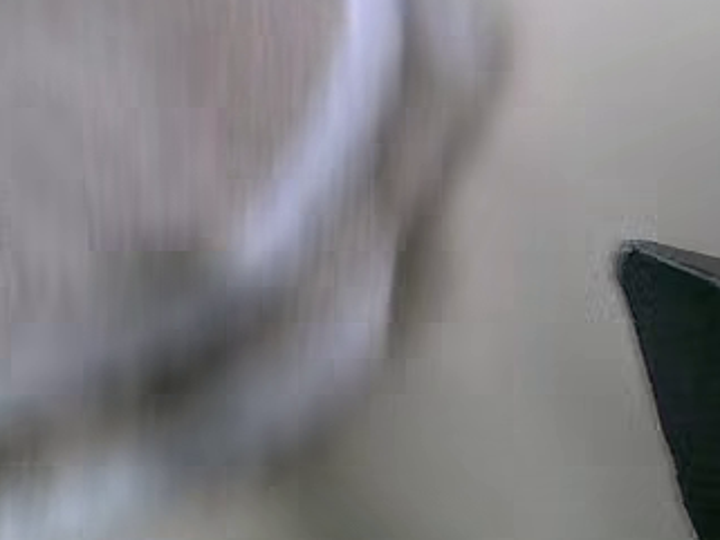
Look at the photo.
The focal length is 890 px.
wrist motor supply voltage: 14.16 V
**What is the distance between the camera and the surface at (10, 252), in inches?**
About 6.0 inches.

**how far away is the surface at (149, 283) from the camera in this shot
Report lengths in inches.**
About 5.7 inches.

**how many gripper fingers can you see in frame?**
Just one

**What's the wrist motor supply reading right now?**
The wrist motor supply is at 14.16 V.

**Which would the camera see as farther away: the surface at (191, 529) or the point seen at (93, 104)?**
The point seen at (93, 104).

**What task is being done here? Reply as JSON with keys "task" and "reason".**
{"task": "unclear", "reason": "the object on the left is too blurred to identify and no grasp is visible"}

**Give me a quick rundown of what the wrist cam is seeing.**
The left side is filled by something very blurry with a curved, pale, slightly bluish rim and darker bands along it. Behind it is a plain grey-beige surface, and a dark pointed gripper finger comes in from the right edge.

